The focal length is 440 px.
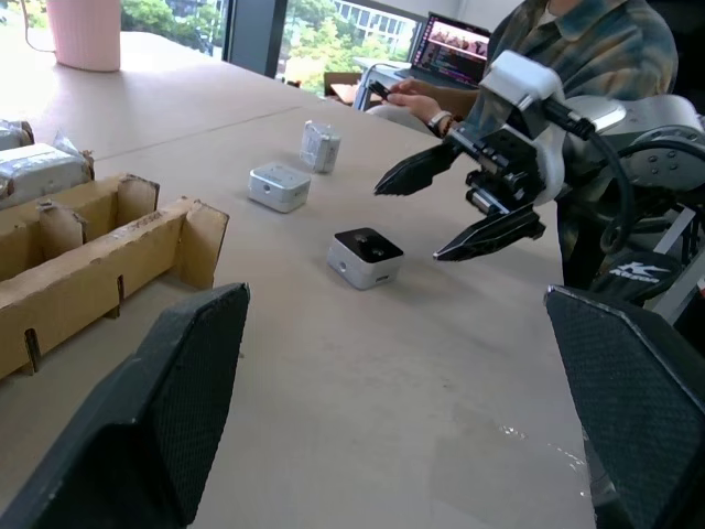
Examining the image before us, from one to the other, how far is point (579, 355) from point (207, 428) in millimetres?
72

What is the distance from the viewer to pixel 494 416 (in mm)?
224

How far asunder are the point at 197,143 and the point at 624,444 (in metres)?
0.407

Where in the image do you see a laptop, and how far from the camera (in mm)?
[452,50], 1047 mm

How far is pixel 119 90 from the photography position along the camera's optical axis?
0.472 m

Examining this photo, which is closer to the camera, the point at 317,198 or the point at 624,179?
the point at 624,179

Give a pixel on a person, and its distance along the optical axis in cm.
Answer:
[583, 56], 81.3 cm

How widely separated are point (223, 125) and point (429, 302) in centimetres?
30.8

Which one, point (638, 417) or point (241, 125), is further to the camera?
point (241, 125)

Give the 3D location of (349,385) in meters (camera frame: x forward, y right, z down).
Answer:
(0.213, -0.001, 0.058)

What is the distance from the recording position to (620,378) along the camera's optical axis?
0.072 metres

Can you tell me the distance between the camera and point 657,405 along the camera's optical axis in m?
0.064

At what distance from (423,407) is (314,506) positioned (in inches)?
3.02

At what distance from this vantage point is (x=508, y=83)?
0.872 feet

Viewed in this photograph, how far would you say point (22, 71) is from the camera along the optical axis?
449mm

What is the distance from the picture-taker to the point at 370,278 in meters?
0.281

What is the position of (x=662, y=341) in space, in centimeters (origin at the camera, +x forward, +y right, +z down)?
(6.8, 4.9, 1.2)

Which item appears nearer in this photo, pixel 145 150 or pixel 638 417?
pixel 638 417

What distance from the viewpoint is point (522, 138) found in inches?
11.29
